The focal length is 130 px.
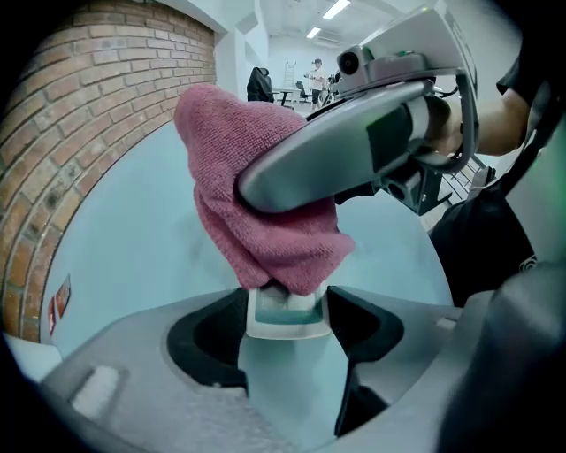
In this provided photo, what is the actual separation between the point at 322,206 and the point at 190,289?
12.7 cm

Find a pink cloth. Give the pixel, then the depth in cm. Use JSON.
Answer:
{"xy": [256, 218], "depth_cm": 8.0}

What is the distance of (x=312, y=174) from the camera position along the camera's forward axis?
0.061 metres

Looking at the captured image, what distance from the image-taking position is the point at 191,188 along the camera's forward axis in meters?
0.162

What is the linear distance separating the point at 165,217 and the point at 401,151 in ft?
0.743

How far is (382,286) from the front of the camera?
0.103 m

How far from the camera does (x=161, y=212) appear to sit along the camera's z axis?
0.136 meters

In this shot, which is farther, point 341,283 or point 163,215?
point 163,215

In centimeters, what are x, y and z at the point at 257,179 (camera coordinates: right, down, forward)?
(-1.4, -2.1, 6.2)

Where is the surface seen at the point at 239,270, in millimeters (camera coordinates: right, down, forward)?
(-35, 36, 94)

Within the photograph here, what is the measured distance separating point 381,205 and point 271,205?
0.558ft

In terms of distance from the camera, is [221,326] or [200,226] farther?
[200,226]

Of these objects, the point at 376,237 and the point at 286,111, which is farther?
the point at 376,237

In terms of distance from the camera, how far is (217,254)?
0.114 metres

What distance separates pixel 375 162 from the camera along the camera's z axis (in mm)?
57

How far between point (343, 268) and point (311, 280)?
0.121ft

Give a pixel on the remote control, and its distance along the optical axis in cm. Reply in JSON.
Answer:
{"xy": [286, 310], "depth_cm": 6.2}

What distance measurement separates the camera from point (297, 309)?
0.062m

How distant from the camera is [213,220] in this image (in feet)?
0.274
